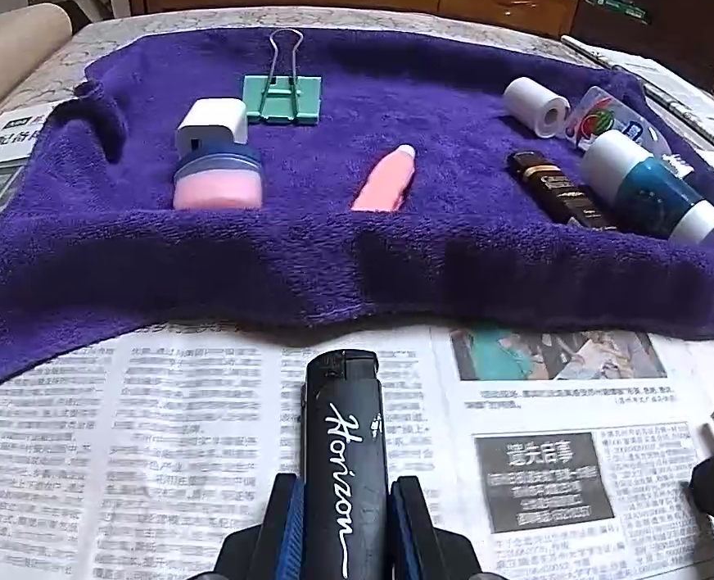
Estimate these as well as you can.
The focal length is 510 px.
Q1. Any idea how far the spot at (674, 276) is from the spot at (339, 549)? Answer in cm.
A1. about 15.5 cm

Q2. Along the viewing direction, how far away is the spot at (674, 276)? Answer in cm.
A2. about 16.6 cm

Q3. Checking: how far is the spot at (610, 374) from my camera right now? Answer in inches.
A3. about 6.4 in

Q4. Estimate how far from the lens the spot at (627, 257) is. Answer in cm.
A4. about 16.0 cm

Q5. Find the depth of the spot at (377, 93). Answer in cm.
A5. about 29.7 cm

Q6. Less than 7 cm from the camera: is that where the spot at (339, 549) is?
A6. no

